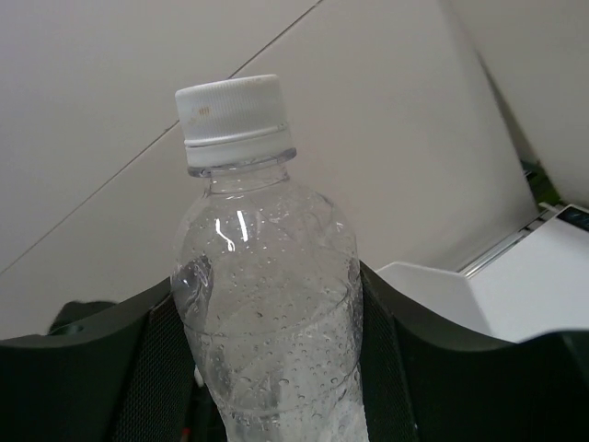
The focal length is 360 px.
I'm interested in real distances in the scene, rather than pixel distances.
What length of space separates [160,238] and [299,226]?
56.1 centimetres

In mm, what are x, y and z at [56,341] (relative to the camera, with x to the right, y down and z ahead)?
(-45, 22, 67)

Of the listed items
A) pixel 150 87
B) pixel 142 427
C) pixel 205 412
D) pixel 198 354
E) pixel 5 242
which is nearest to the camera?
pixel 142 427

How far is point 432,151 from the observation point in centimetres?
63.4

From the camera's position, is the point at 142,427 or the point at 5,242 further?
the point at 5,242

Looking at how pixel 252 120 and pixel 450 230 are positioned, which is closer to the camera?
pixel 252 120

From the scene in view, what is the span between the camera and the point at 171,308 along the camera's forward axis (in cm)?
10.4

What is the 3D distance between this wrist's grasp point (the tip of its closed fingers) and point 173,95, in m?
0.45

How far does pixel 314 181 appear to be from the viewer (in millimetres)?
620

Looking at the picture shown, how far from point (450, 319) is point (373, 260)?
34.2cm

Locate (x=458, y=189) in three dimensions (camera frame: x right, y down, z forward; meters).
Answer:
(0.310, -0.071, 0.678)

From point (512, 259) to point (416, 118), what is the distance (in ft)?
1.03

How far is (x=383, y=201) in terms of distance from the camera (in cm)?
66.0

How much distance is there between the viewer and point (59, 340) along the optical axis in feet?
0.23

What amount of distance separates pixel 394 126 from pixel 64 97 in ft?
1.63

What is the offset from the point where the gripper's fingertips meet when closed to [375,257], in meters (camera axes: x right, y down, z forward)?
(0.166, 0.044, 0.561)

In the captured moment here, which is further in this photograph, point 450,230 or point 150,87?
point 450,230

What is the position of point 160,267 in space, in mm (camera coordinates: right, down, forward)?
(-237, 72, 635)

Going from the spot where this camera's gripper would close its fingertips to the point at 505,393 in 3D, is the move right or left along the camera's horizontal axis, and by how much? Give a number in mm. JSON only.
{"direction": "right", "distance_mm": 34}

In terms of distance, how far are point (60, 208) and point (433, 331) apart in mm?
633

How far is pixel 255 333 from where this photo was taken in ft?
0.32

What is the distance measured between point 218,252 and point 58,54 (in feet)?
1.74

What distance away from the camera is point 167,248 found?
2.038 feet

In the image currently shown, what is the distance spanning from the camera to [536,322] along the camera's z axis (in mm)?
544

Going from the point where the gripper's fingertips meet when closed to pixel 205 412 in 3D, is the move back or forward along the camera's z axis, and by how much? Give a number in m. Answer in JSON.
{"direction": "forward", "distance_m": 0.205}

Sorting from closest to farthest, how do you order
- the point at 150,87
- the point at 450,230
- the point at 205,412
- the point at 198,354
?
the point at 198,354
the point at 205,412
the point at 150,87
the point at 450,230

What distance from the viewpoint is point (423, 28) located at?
54.3cm
